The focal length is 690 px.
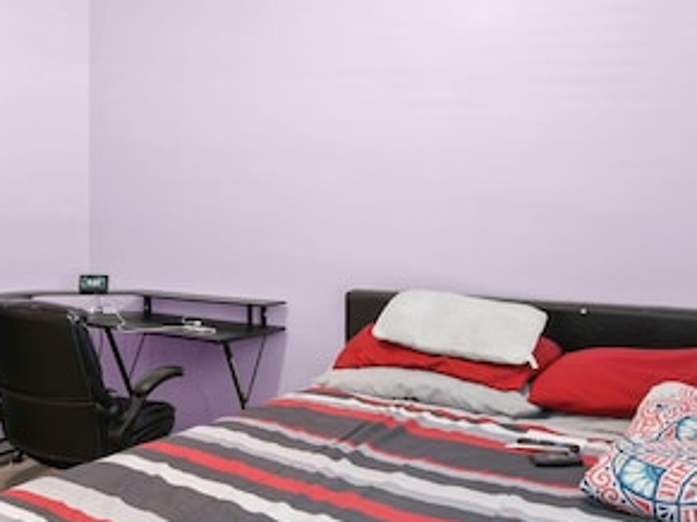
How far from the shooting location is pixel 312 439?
2.05 metres

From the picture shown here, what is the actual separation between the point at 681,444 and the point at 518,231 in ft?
4.31

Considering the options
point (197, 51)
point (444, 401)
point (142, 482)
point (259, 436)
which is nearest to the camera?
point (142, 482)

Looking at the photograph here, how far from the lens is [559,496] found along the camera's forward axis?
1734mm

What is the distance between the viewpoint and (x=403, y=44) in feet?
10.3

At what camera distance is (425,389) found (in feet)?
8.36

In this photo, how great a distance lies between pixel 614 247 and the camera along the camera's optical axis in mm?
2807

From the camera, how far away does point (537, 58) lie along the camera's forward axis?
114 inches

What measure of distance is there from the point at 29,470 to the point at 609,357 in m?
2.79

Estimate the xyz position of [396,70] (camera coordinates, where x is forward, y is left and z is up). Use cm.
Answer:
(316, -19, 85)

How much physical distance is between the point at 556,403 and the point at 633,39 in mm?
1361

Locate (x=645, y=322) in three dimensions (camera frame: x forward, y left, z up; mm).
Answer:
(2668, -1006, -211)

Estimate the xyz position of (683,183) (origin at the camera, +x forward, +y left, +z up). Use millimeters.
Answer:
(2699, -1144, 278)

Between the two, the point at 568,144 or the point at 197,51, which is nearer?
the point at 568,144

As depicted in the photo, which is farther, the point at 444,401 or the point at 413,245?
the point at 413,245

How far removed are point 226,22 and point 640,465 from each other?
284 cm

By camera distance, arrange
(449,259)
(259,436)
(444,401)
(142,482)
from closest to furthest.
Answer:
(142,482), (259,436), (444,401), (449,259)

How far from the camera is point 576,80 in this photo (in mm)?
2840

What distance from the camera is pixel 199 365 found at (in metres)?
3.72

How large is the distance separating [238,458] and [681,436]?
108cm

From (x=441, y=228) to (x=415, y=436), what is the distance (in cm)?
117

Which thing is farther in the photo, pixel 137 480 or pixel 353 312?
pixel 353 312

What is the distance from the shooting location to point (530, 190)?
2.93 metres
